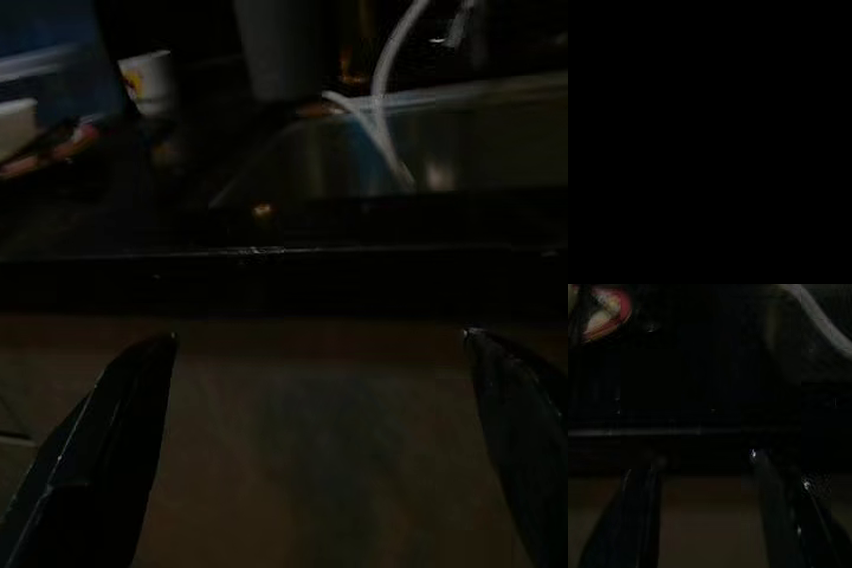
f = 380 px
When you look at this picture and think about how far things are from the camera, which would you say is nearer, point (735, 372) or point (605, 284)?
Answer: point (735, 372)
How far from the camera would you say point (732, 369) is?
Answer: 0.358 m
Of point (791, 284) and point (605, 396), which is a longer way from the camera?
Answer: point (791, 284)
